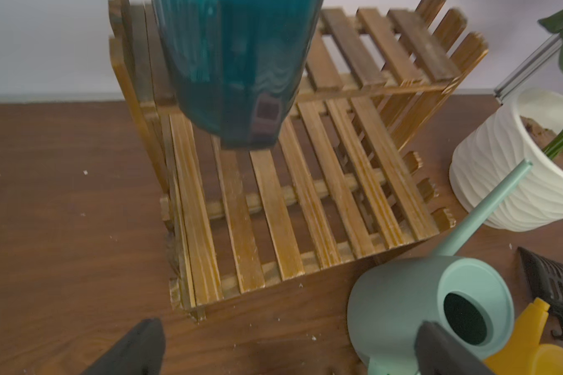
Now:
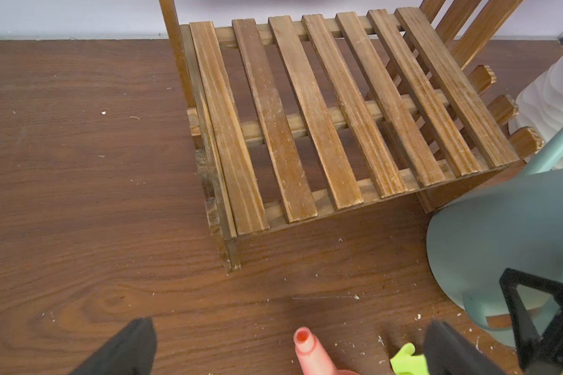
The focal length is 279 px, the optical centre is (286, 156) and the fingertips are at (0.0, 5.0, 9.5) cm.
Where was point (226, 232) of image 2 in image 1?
[186, 303]
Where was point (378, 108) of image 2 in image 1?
[325, 186]
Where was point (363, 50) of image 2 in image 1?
[316, 134]
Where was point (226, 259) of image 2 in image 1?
[195, 314]
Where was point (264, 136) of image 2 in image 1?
[225, 215]
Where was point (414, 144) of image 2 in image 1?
[351, 221]
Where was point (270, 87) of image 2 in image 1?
[234, 170]
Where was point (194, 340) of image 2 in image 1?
out of view
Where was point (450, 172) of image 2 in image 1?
[380, 244]
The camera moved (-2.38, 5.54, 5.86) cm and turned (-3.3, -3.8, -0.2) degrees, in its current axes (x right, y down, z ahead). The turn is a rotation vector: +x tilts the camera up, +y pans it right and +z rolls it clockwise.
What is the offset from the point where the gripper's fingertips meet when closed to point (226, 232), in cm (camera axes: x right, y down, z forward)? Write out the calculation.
In image 1: (186, 303)
Lens distortion: small, but non-square pixels can throw off triangulation
Estimated depth ≈ 20.1 cm
Right of the camera ≈ -4.3 cm
Down from the camera ≈ 5.1 cm
Offset = (right, down, depth) − fingertips = (-4.3, 5.1, 20.1) − (0.0, 5.0, 9.5) = (-4.3, 0.1, 10.6) cm
If I closed now, would that point be between the fingertips? no
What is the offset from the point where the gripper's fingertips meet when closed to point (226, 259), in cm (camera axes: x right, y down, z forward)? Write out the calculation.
In image 1: (195, 314)
Lens distortion: small, but non-square pixels can throw off triangulation
Estimated depth ≈ 28.3 cm
Right of the camera ≈ -6.1 cm
Down from the camera ≈ 9.8 cm
Offset = (right, down, depth) − fingertips = (-6.1, 9.8, 28.3) − (0.0, 5.0, 9.5) = (-6.1, 4.8, 18.8) cm
If I closed now, would that point be between the fingertips? no
